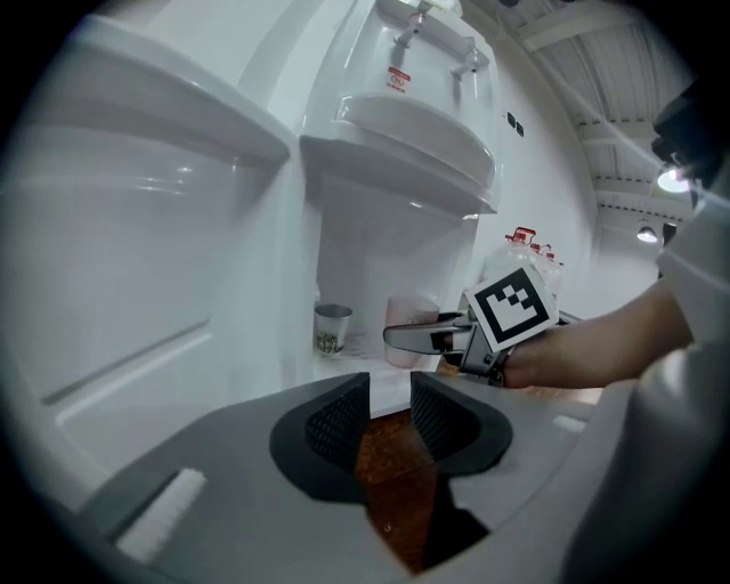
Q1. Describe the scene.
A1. A gripper with dark textured fingertips points toward a glossy white water dispenser with two taps. Inside its open lower area are a silvery printed cup and a pinkish cup, with another gripper's jaw at the pinkish one. A person's arm is on the right, with clear red-topped bottles behind it.

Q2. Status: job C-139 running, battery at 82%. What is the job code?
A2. C-139

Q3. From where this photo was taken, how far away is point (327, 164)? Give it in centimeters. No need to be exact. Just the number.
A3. 16

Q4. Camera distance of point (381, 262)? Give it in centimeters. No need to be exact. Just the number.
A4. 41

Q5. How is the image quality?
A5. It is a wide fisheye view with dark corners, slightly soft focus and some lens glare.

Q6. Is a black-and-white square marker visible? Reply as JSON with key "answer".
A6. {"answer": "yes"}

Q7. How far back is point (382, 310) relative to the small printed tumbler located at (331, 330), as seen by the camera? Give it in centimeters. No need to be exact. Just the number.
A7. 15

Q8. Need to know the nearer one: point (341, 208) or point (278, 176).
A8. point (278, 176)

